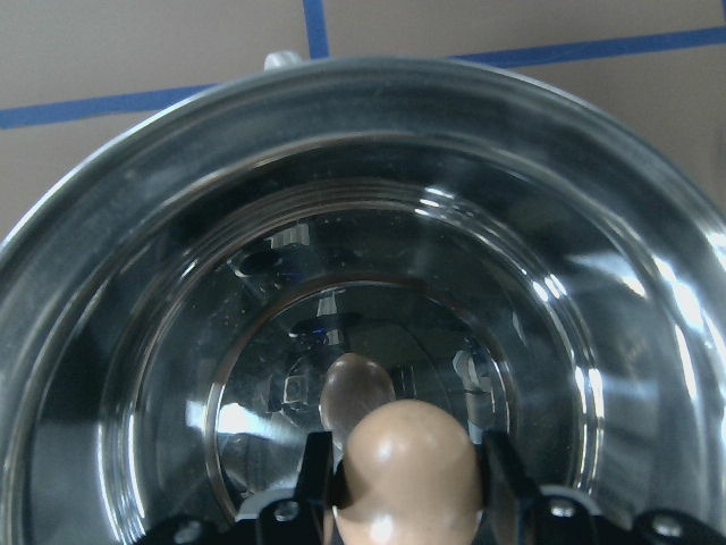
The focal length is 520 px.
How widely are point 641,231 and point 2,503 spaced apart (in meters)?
0.197

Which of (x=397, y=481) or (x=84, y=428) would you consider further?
(x=84, y=428)

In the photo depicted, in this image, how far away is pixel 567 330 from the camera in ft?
0.701

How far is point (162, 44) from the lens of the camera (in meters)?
0.263

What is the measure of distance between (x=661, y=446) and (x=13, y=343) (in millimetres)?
206

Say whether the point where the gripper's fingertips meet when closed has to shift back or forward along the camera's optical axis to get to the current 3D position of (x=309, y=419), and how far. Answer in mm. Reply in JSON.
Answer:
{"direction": "forward", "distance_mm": 52}

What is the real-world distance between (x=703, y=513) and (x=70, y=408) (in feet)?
0.667

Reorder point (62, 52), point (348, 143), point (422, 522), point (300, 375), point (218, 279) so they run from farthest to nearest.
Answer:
point (62, 52) > point (300, 375) > point (218, 279) > point (348, 143) > point (422, 522)

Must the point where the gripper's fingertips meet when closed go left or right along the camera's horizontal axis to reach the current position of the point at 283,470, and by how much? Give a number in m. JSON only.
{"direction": "left", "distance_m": 0.046}

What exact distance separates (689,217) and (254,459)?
17.8 cm

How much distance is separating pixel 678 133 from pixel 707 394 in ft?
0.612

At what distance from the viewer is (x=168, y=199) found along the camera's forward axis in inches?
6.11

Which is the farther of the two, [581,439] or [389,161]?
[581,439]

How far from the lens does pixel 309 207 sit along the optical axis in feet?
0.644

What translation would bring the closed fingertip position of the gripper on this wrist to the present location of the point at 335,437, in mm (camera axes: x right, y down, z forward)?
(-23, 0, 26)

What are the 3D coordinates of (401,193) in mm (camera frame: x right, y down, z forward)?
(12, -29, 196)

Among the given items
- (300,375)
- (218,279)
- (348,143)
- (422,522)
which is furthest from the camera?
(300,375)

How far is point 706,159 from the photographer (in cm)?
29.7

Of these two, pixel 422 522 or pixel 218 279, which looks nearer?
pixel 422 522

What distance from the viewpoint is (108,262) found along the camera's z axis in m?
0.154

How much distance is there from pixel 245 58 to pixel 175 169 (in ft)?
0.464

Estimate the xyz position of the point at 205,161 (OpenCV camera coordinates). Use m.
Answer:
(-0.047, -0.032, 0.154)

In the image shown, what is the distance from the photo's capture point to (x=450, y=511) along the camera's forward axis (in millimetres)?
138

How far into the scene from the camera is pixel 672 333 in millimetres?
172

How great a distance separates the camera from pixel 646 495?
0.187 m

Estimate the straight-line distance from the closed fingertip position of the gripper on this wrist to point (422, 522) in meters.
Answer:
0.025

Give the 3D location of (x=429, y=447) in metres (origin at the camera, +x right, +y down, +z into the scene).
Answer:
(0.017, 0.048, 0.143)
